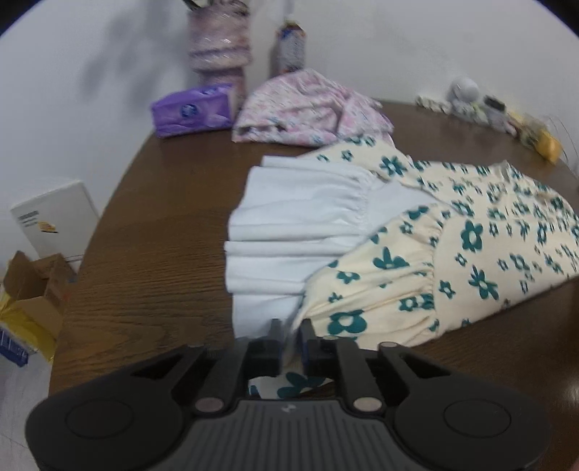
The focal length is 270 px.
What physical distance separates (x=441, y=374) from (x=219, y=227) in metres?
0.221

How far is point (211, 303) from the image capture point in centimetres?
19.3

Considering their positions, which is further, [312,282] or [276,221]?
[276,221]

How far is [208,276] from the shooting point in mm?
209

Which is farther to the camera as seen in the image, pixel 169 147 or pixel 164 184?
pixel 169 147

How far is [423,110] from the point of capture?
1.890ft

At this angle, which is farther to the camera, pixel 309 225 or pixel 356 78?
pixel 356 78

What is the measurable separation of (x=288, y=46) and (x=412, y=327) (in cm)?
57.7

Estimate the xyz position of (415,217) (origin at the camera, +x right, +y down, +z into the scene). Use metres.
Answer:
(0.108, -0.039, 0.213)

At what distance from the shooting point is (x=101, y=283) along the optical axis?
0.201 metres

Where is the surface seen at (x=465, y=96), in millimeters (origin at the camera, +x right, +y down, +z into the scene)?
(512, -485, 551)

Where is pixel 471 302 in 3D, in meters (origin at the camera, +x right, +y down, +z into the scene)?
(0.141, 0.031, 0.175)

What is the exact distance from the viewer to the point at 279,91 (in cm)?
41.7

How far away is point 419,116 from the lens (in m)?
0.530

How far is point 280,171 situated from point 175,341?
7.88 inches

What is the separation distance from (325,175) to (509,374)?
25.9cm

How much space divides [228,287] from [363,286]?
97 mm

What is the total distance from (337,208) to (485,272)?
0.149 meters

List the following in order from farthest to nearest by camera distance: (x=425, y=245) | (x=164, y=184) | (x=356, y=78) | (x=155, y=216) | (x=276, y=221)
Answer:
(x=356, y=78) → (x=164, y=184) → (x=155, y=216) → (x=276, y=221) → (x=425, y=245)

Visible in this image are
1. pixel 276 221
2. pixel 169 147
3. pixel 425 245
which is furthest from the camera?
pixel 169 147

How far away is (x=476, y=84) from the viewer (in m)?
0.516

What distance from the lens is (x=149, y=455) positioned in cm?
3.8

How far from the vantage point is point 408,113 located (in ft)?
1.736
